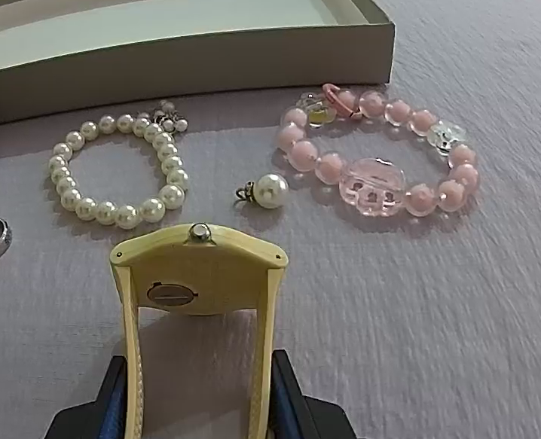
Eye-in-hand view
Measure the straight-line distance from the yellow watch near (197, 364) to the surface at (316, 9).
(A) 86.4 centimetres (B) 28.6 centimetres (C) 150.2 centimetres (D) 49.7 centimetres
(B) 28.6 centimetres
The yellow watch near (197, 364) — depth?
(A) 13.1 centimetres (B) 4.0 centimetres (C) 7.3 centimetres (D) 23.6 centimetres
(A) 13.1 centimetres
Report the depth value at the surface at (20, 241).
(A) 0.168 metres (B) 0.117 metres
(A) 0.168 metres
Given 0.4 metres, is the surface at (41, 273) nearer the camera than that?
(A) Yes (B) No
(A) Yes
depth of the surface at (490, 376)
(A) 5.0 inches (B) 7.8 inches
(A) 5.0 inches
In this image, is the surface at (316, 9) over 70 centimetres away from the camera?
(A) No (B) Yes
(A) No
